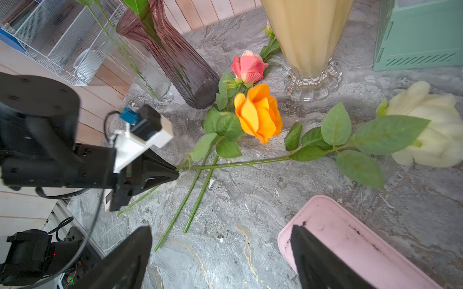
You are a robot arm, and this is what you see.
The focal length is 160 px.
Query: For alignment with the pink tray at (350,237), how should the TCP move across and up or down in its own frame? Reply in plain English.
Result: Aligning the claw with the pink tray at (350,237) in gripper coordinates takes 0.140 m to the right and 0.078 m down.
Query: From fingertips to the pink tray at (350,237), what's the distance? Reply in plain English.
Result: The pink tray at (350,237) is located 0.169 m from the end effector's fingertips.
